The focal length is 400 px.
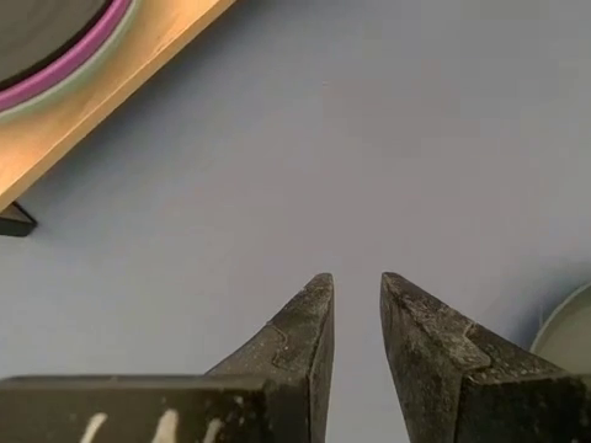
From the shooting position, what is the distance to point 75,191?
0.251 m

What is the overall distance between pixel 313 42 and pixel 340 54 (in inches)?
0.80

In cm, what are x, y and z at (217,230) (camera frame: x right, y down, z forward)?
(-4.8, 0.6, 25.3)

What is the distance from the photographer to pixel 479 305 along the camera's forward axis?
0.256 metres

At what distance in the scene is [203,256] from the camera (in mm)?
251

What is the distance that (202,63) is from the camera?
26.6 centimetres

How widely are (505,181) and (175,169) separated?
0.222 m

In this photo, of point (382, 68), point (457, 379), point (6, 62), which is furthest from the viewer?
point (382, 68)

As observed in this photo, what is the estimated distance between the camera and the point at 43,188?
250 mm

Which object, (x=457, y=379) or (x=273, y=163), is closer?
(x=457, y=379)

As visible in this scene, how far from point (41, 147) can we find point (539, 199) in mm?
306

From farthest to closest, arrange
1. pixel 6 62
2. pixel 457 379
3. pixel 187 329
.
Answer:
pixel 187 329 > pixel 6 62 > pixel 457 379

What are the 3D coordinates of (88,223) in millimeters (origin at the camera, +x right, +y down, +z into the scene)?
(-124, 1, 249)

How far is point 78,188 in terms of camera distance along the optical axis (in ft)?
0.825

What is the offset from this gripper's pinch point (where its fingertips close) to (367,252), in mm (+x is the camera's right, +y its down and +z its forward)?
(28, 0, 148)

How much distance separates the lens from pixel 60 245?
0.246 m

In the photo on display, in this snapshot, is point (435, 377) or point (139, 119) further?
point (139, 119)

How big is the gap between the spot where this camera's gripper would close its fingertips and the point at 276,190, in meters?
0.158

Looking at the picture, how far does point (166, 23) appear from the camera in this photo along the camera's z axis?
0.718ft

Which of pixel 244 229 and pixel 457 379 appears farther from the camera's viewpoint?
pixel 244 229

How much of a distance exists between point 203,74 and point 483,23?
20.7 cm

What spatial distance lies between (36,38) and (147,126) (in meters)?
0.086

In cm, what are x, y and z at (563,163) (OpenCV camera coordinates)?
(19.4, -4.3, 27.3)

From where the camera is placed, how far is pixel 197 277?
249 millimetres

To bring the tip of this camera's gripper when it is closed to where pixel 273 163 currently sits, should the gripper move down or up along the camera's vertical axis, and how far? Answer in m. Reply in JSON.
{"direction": "up", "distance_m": 0.058}

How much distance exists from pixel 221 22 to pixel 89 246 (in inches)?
6.57

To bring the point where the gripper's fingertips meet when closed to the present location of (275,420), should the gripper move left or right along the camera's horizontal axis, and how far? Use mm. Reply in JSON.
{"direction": "left", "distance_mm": 20}
